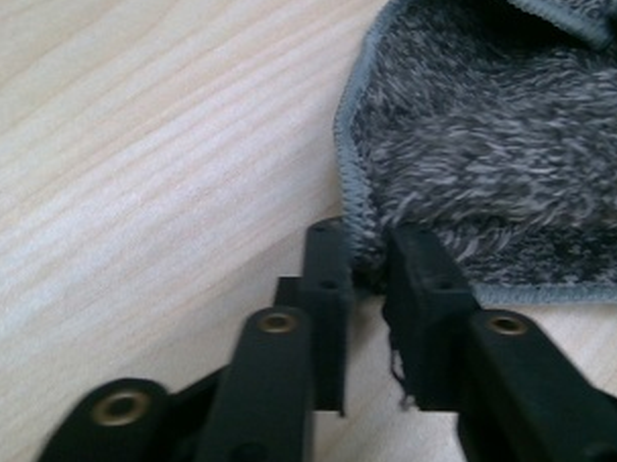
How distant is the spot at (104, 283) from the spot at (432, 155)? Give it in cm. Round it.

9 centimetres

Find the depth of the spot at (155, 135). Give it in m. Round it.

0.13 metres

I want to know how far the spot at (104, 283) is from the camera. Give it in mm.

113 millimetres

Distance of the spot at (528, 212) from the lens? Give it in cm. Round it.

9 centimetres

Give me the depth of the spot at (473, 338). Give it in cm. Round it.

7 centimetres

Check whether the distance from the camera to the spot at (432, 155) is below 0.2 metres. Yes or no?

yes

